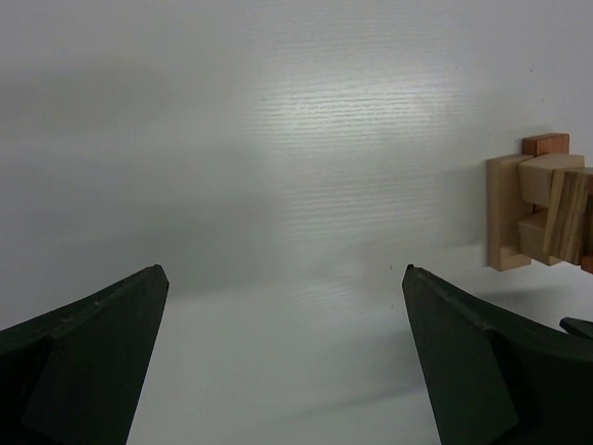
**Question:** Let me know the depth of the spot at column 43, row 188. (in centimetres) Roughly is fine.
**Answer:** 25

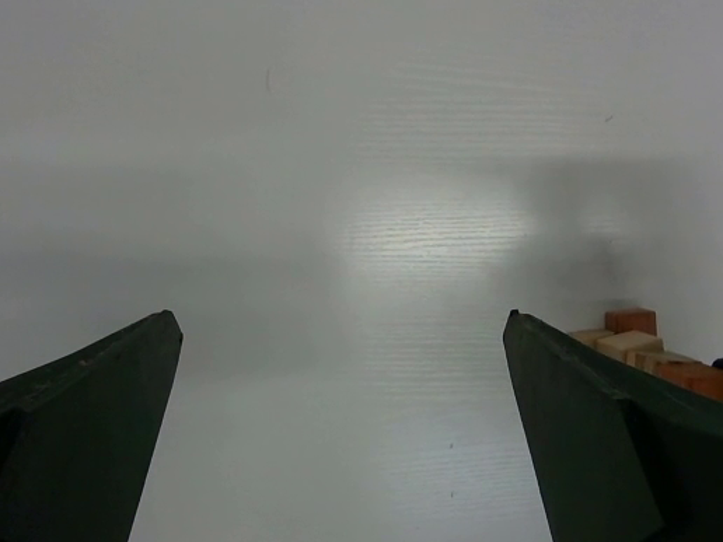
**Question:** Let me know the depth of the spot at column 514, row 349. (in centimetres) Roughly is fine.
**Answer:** 14

